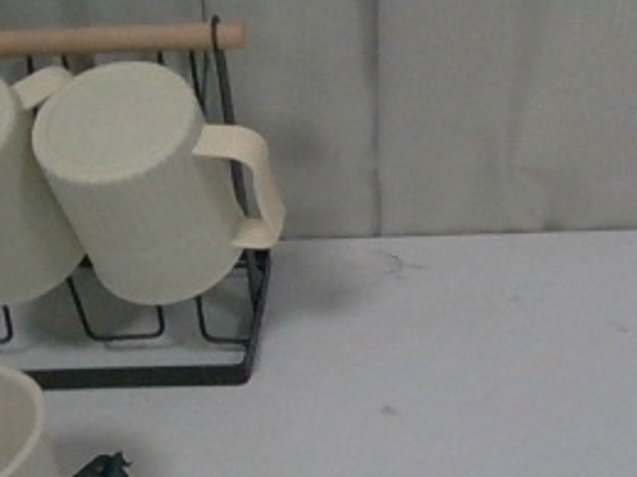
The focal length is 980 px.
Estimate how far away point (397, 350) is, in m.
0.555
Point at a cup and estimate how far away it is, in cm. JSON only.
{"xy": [126, 148], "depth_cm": 43.0}
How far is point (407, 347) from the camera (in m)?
0.557
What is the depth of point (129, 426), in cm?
50.3
